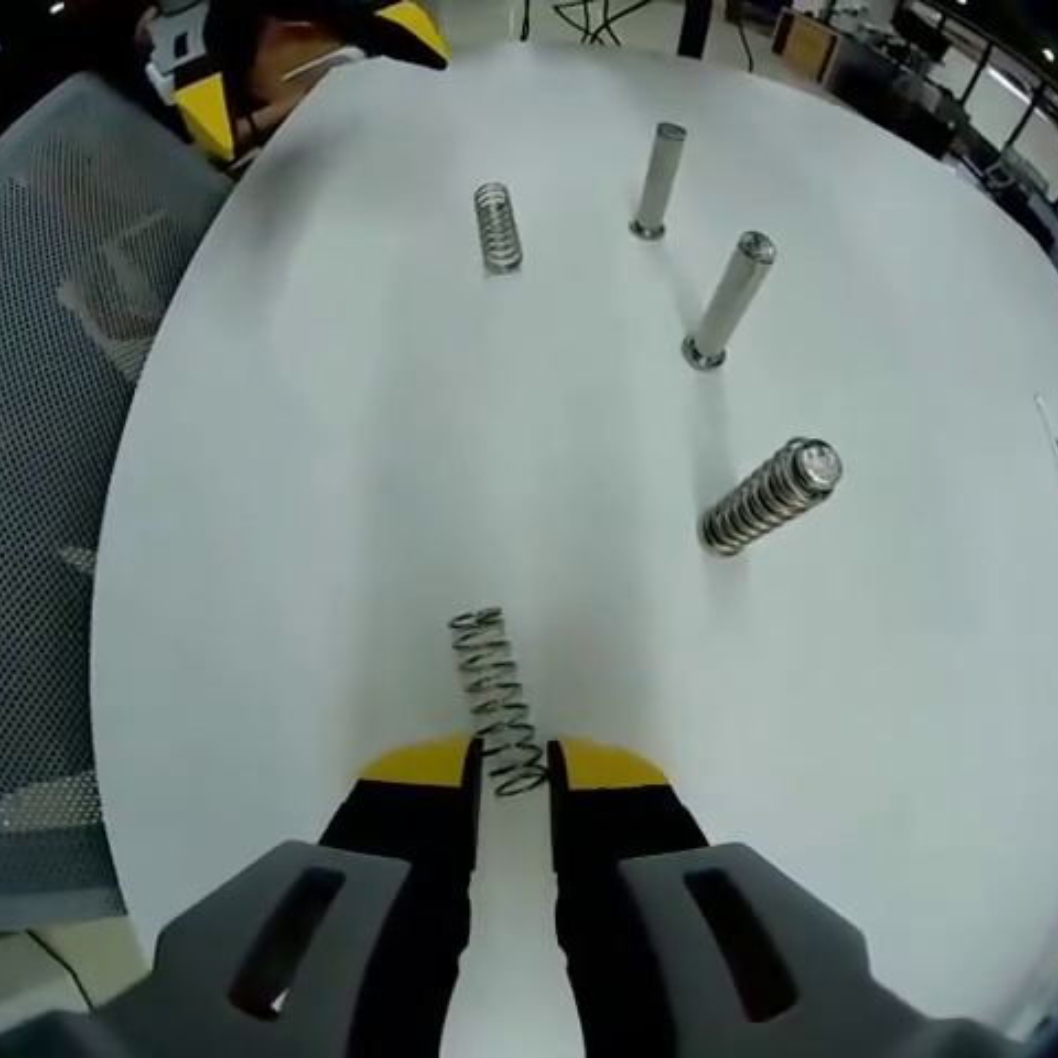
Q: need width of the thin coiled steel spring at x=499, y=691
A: 1.6 centimeters
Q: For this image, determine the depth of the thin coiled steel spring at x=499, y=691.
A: 12.8 centimeters
